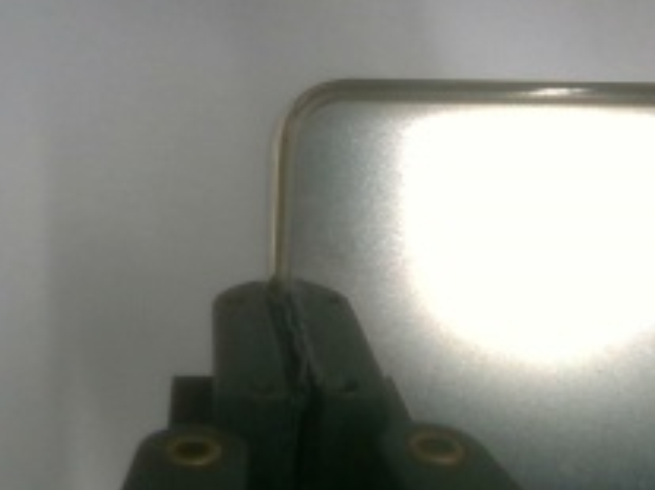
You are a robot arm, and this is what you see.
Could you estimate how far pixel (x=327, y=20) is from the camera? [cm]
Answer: Its depth is about 23.2 cm.
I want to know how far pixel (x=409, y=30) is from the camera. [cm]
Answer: 24.4 cm or so.
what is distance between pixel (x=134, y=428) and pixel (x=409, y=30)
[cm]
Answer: Around 16.1 cm, point to point.
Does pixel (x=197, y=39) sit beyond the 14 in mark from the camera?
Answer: No
